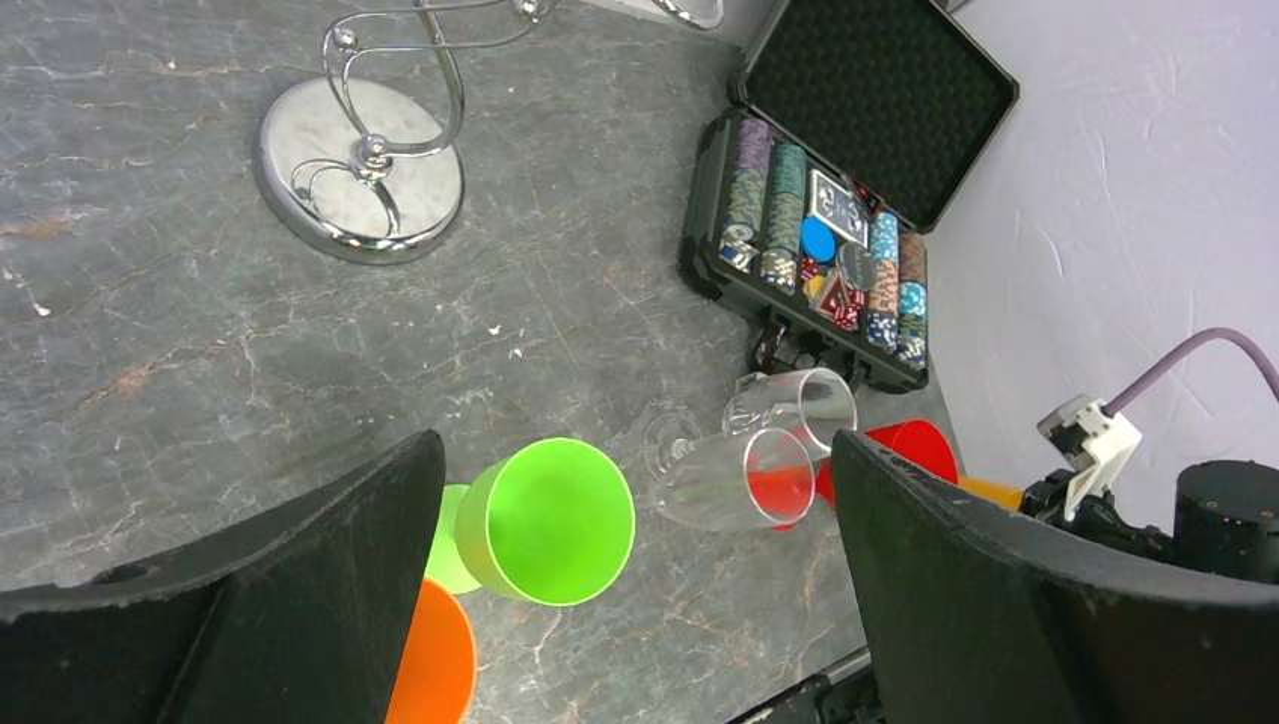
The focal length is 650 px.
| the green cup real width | 9.1 cm |
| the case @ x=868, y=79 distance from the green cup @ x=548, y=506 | 61.9 cm |
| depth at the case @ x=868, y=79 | 72.4 cm |
